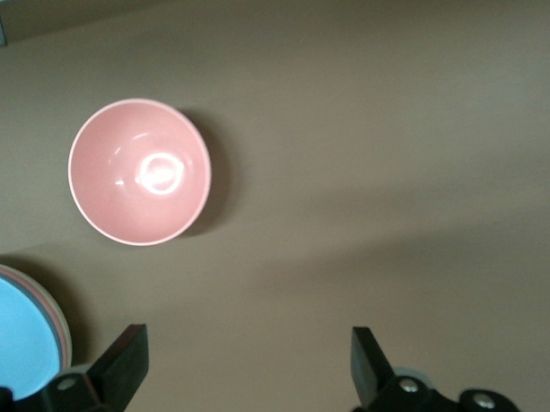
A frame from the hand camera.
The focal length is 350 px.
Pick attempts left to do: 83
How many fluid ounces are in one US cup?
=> 8 fluid ounces
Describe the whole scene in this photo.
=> A pink bowl sits on a plain grey-beige surface, seen from above. At the lower left, a round item with a bright blue inside and a pale rim is partly cut off by the edge of the photo. Two black gripper fingers reach in from the bottom.
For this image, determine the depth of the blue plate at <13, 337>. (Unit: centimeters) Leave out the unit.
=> 38.8
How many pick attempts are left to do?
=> There are 83 pick attempts left to do.
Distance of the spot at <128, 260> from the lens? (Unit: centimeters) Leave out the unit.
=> 38.9
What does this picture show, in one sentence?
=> It shows an overhead view of a pink bowl and a partly visible round blue item on a plain surface, with black gripper fingers at the bottom.
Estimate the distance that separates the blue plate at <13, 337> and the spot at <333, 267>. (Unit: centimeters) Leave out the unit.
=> 36.7
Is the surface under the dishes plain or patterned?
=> Plain
